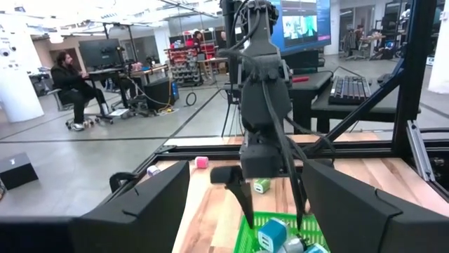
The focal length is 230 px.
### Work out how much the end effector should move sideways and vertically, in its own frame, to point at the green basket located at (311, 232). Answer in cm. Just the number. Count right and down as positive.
[13.2, 24.0]

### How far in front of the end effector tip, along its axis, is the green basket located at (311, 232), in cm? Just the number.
20.4

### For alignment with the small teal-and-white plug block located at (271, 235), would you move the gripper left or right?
right

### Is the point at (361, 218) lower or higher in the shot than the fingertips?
lower

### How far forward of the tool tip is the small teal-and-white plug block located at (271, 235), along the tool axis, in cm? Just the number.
16.8

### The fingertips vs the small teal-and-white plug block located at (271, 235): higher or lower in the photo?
higher

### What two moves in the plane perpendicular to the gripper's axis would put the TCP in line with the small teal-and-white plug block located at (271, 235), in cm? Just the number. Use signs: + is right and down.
[5.7, 21.0]

